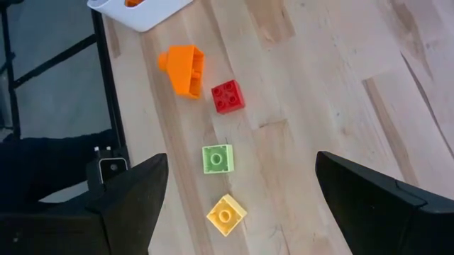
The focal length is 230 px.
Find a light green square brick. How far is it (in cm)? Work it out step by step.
Location: (217, 158)
Endpoints: (202, 160), (232, 158)
Size in pixels = √((232 - 202)² + (160 - 158)²) = 30 px
Physical size ≈ 3.6 cm
Depth = focal length × physical size / size in pixels = 230 × 3.6 / 30 = 27.6 cm
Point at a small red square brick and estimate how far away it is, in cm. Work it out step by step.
Location: (228, 96)
Endpoints: (223, 83), (232, 111)
Size in pixels = √((232 - 223)² + (111 - 83)²) = 29 px
Physical size ≈ 3.5 cm
Depth = focal length × physical size / size in pixels = 230 × 3.5 / 29 = 27.8 cm
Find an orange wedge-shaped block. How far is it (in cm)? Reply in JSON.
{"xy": [184, 69], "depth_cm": 28.6}
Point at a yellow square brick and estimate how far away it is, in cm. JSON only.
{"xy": [225, 213], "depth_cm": 26.2}
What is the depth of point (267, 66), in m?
0.28
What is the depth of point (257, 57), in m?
0.29
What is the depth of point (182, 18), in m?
0.33
